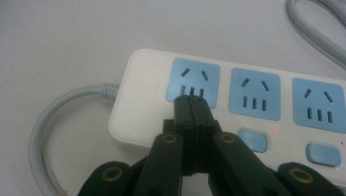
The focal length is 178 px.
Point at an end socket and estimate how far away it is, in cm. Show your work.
Position in the image: (196, 84)
Endpoints: (170, 79), (218, 87)
Span in the image = √((218 − 170)² + (87 − 79)²) = 49 px
True span ≈ 3.4 cm
Distance = focal length × true span / span in the image = 178 × 3.4 / 49 = 12.4 cm
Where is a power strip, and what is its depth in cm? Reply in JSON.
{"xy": [140, 101], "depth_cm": 11.9}
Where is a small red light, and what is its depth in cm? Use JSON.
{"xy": [272, 130], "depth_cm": 11.1}
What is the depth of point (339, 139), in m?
0.109
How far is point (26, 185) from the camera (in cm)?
12.9
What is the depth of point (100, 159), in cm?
13.4
